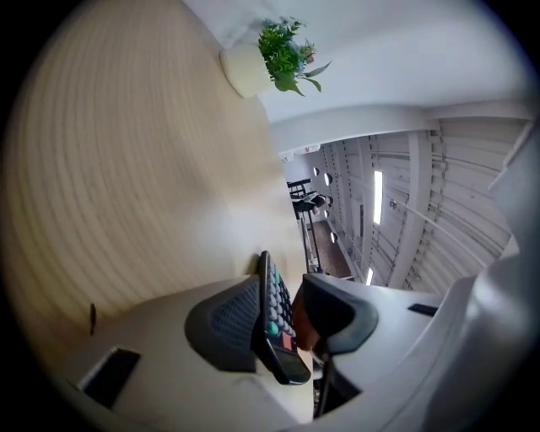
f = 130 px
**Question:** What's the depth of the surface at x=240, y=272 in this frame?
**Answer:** I'd estimate 0.4 feet.

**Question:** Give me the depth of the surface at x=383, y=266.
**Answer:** 11.0 feet or so.

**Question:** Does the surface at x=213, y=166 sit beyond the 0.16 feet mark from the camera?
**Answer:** yes

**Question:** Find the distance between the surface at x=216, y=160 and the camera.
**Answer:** 0.4 feet.

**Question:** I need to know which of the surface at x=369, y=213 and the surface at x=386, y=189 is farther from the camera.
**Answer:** My answer is the surface at x=369, y=213.

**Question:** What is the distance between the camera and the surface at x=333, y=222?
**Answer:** Depth: 17.4 feet.

